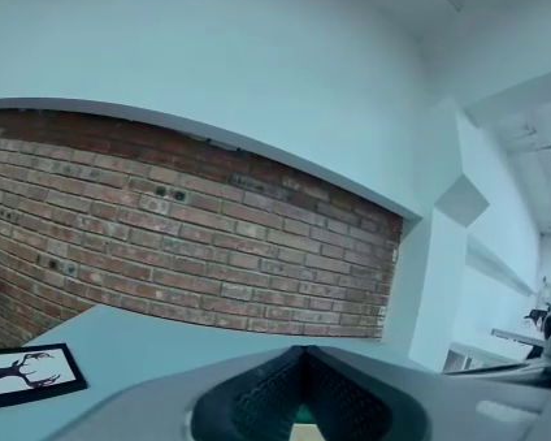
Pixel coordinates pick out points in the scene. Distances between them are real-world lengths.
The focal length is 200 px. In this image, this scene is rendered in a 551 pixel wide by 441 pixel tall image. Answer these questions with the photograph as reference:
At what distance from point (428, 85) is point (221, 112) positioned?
4.796 ft

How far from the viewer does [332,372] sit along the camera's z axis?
0.232ft

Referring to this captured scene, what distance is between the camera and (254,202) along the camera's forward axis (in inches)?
29.71

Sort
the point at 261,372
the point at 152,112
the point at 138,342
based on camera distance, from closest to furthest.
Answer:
the point at 261,372 < the point at 138,342 < the point at 152,112

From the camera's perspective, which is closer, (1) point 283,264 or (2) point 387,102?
(1) point 283,264

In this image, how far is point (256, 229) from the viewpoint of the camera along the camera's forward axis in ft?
2.436

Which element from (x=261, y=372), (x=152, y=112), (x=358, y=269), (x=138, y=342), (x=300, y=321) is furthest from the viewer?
(x=358, y=269)

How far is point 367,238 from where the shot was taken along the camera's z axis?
0.869 meters

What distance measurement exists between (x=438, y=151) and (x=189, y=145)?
3.797ft

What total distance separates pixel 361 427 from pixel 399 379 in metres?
0.025

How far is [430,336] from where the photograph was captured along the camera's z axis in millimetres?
679

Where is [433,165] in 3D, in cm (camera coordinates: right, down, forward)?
(79.8, -31.5, 82.5)

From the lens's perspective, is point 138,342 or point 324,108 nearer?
point 138,342

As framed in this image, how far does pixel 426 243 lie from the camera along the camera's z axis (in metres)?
0.762

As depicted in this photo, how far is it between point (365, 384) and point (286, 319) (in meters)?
0.740

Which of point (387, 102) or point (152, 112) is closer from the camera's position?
point (152, 112)

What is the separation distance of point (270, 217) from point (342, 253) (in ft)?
1.154

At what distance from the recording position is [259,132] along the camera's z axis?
0.654 meters

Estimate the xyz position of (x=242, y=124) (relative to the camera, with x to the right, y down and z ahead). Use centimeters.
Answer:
(-11.4, -32.0, 64.2)

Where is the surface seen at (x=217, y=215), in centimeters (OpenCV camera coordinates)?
(-20.9, -2.1, 71.4)

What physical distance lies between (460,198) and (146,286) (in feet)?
4.698

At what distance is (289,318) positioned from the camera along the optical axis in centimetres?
72.0

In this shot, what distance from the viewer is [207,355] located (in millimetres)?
444
